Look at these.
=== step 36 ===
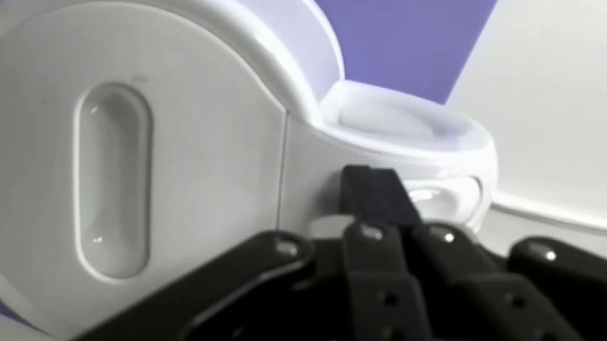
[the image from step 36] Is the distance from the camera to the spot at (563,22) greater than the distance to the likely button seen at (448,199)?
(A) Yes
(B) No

(A) Yes

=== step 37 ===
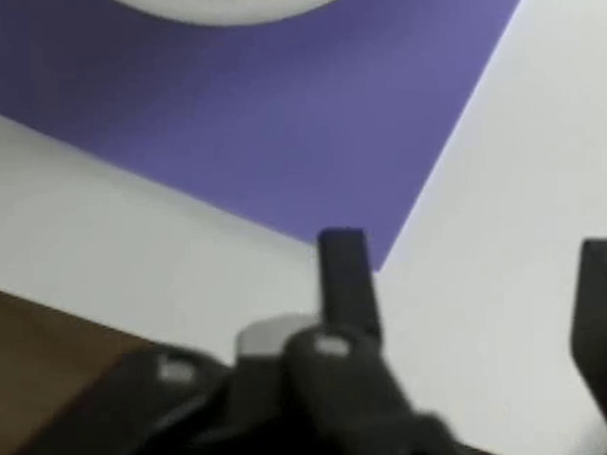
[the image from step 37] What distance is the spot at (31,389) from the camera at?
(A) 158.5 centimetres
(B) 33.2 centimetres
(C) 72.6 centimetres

(A) 158.5 centimetres

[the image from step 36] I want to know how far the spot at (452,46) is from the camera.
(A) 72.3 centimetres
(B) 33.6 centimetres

(B) 33.6 centimetres

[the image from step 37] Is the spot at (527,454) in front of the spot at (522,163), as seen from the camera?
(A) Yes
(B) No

(B) No

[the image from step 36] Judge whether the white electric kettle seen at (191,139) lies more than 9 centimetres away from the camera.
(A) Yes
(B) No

(A) Yes

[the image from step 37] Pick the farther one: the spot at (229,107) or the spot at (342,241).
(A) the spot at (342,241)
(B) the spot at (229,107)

(B) the spot at (229,107)

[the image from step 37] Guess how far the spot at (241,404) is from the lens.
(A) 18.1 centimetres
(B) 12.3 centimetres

(B) 12.3 centimetres

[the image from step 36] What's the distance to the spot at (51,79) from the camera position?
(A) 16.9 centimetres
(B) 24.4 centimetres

(A) 16.9 centimetres

